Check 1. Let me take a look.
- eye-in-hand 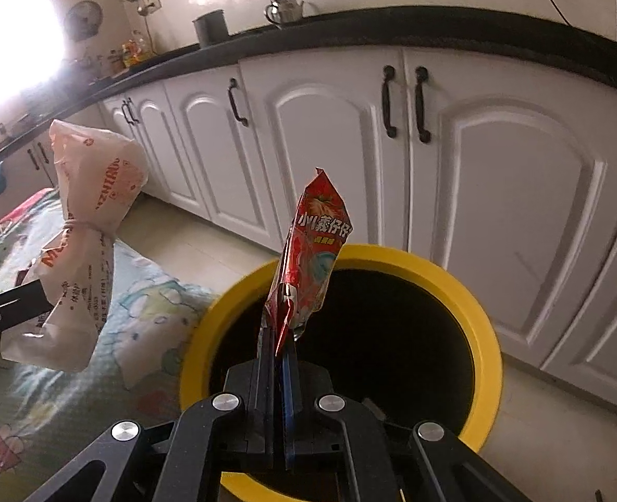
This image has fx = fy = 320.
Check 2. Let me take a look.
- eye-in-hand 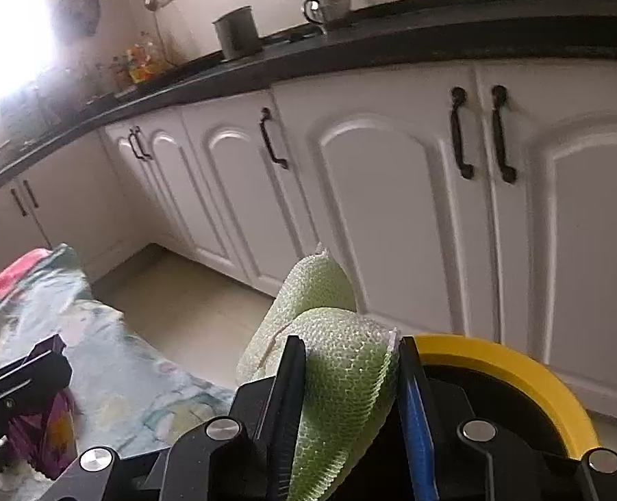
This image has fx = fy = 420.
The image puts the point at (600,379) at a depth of 54.6 centimeters.
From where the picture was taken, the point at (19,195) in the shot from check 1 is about 109.9 centimeters away.
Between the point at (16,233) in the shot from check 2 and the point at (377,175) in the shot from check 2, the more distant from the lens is the point at (16,233) in the shot from check 2.
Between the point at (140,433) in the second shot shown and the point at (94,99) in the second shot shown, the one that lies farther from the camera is the point at (94,99) in the second shot shown.
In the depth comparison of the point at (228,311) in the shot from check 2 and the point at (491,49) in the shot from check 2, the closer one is the point at (491,49) in the shot from check 2.
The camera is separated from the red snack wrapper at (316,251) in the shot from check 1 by 13.9 centimeters.
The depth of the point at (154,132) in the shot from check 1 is 111.3 centimeters.
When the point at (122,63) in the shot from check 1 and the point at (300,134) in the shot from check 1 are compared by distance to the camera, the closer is the point at (300,134) in the shot from check 1.
